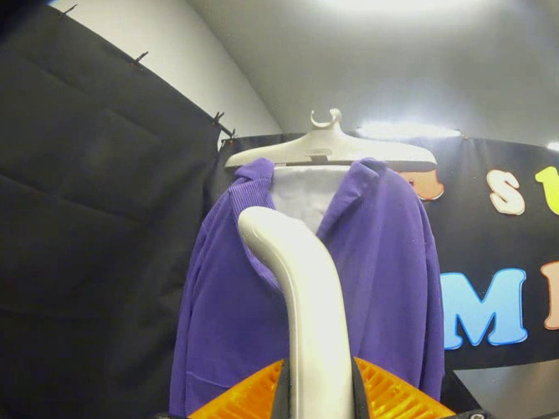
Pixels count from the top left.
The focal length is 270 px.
i need the depth for point x=344, y=384
A: 0.094 m
B: 0.024 m
C: 0.048 m
A: 0.094 m
Give me the range from the camera to the garment steamer @ x=312, y=323.
A: 0.119 m
B: 0.175 m
A: 0.119 m
depth from camera for the white panel @ x=302, y=196
A: 0.277 m
B: 0.424 m
B: 0.424 m
What's the camera depth reading for point x=206, y=239?
A: 0.416 m
B: 0.161 m
C: 0.259 m
A: 0.416 m
I'd like the distance from the camera to point x=132, y=360.
A: 2.793 m
B: 1.349 m
C: 0.651 m
C: 0.651 m
Looking at this photo, what's the depth of point x=404, y=219?
A: 0.160 m
B: 0.341 m
C: 0.035 m
D: 0.075 m
B: 0.341 m
Tell me the distance between the camera and point x=289, y=51.
A: 1.979 m
B: 4.194 m
C: 8.887 m
D: 0.934 m
A: 1.979 m
Looking at this photo, what's the depth of point x=317, y=340?
A: 0.076 m
B: 0.112 m
C: 0.164 m
D: 0.052 m
B: 0.112 m
